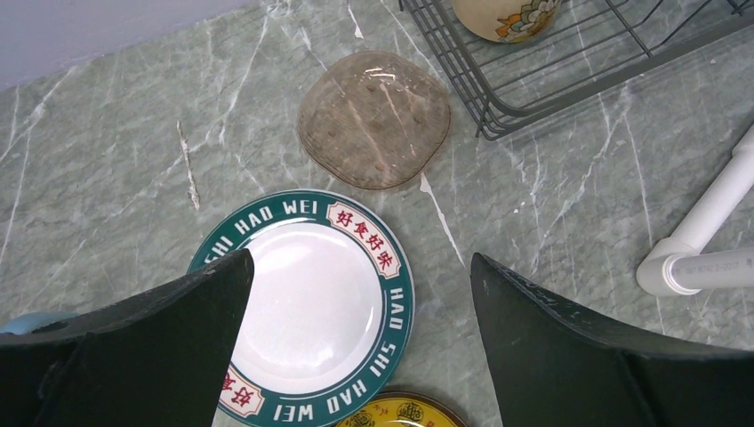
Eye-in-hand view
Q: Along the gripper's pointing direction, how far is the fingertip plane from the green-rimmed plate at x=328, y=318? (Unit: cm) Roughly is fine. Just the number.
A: 6
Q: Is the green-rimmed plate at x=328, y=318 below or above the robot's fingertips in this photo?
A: below
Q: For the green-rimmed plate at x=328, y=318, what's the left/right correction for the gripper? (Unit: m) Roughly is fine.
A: left: 0.04
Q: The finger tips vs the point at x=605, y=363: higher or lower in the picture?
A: higher
